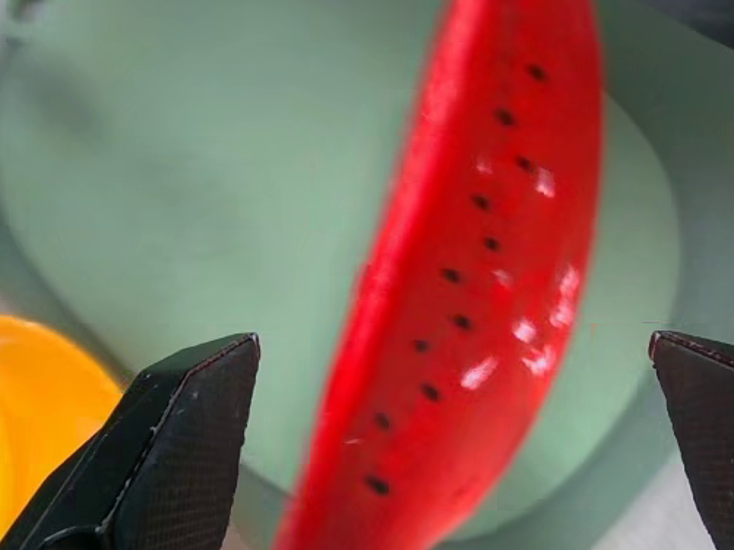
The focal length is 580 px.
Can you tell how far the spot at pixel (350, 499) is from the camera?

It's 3.9 in away.

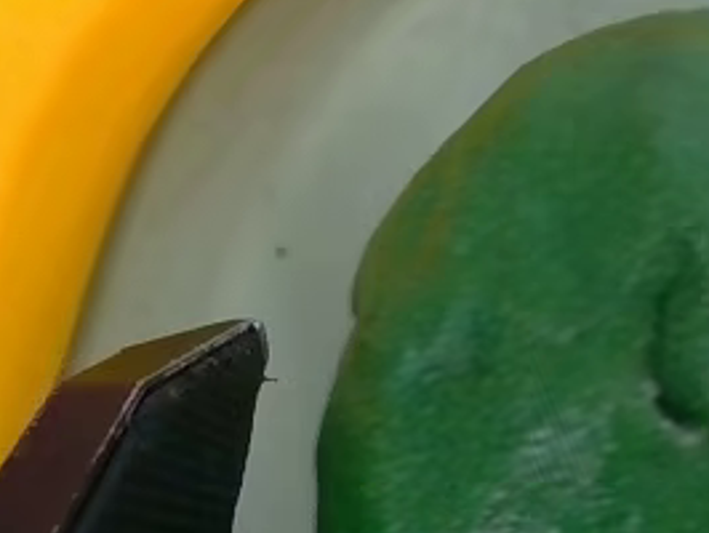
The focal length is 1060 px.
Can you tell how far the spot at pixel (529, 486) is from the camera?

It's 2.6 in away.

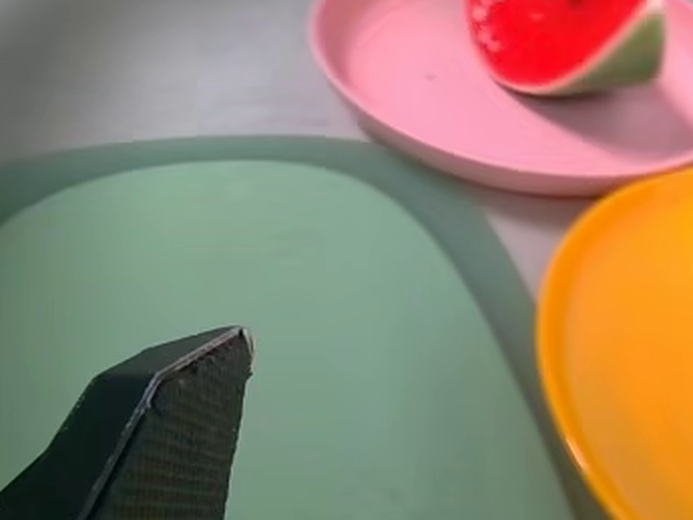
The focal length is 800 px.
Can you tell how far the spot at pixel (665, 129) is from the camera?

It's 13.0 in away.

